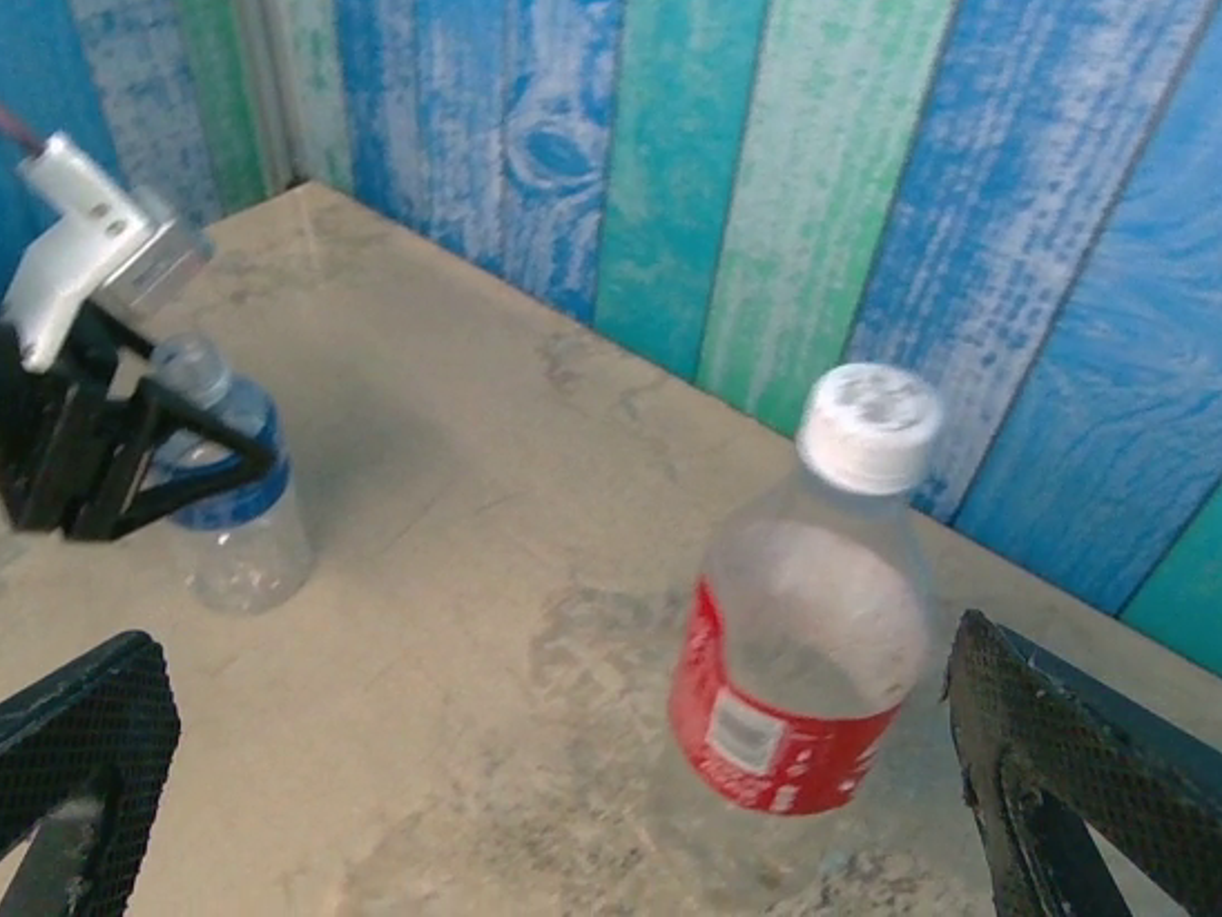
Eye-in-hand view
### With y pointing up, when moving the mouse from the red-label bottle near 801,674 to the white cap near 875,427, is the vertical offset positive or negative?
positive

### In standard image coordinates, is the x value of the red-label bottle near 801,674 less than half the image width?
no

